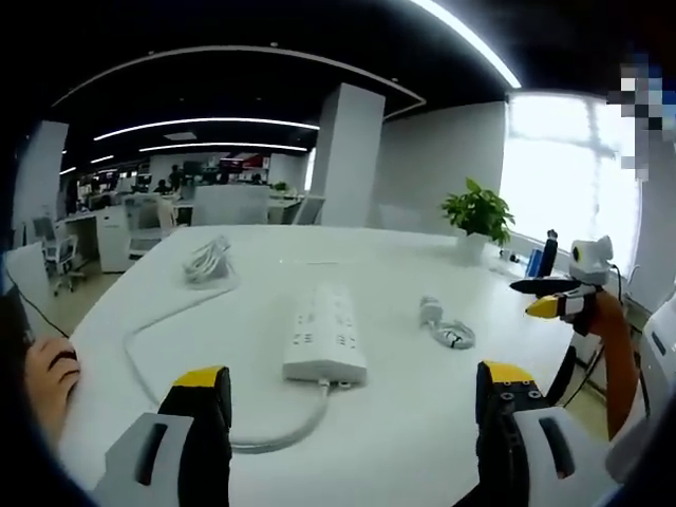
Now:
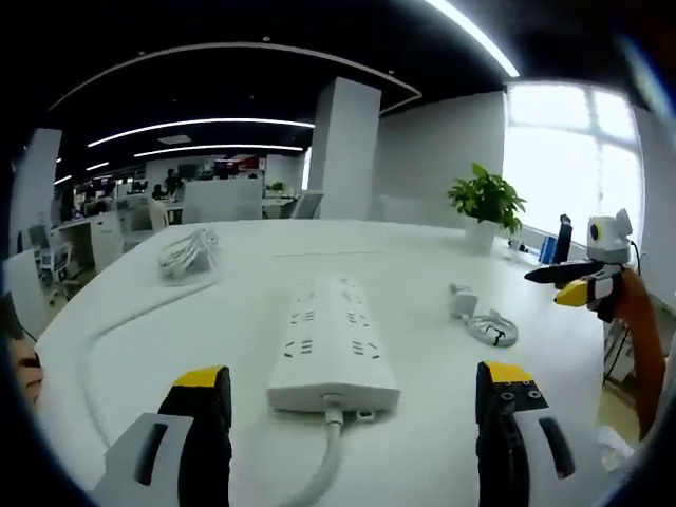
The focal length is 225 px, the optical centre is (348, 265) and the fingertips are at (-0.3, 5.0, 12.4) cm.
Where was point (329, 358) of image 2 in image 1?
[322, 345]
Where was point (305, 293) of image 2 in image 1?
[307, 298]
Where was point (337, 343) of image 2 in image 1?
[328, 336]
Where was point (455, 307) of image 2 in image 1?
[423, 315]
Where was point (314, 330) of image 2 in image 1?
[313, 326]
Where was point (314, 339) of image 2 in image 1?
[313, 333]
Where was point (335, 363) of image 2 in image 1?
[326, 349]
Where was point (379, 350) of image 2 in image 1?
[356, 342]
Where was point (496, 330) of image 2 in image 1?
[455, 335]
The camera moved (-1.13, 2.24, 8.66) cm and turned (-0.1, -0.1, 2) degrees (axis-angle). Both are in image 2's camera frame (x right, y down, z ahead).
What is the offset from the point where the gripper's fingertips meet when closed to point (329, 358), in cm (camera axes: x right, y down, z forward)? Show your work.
Match in image 1: (322, 345)
Lens distortion: small
With the camera's turn undone = (322, 345) rotated by (0.1, 0.1, -2) degrees = (325, 345)
Shift in y = 345 − 358 = -13 px
Pixels from centre = 345 − 265 = 80 px
Depth = (focal length × move down − pixels from centre × move ahead) / shift = (225 × 2.24 − 80 × 8.66) / (-13) = (504 − 692.8) / (-13) = -188.8 / (-13) = 14.5 cm
Right of the camera ≈ -1.3 cm
Down from the camera ≈ 6.4 cm
From the fingertips = (right, down, depth) − fingertips = (-1.3, 6.4, 14.5) − (-0.3, 5.0, 12.4) = (-1.0, 1.4, 2.1) cm
Between the fingers? no
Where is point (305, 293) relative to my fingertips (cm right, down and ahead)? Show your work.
Match in image 1: (307, 298)
Lens distortion: small
With the camera's turn undone = (307, 298) rotated by (0.1, 0.1, -2) degrees = (309, 299)
Shift in y = 299 − 293 = 6 px, too small to triangulate
Depth ≈ 26.0 cm
Right of the camera = (x − centre x) × depth / focal length = (305 − 348) × 26.0 / 225 = -5.0 cm
Down from the camera = (y − centre y) × depth / focal length = (293 − 265) × 26.0 / 225 = 3.2 cm
From the fingertips = (right, down, depth) − fingertips = (-5.0, 3.2, 26.0) − (-0.3, 5.0, 12.4) = (-4.7, -1.8, 13.6) cm
Between the fingers? no
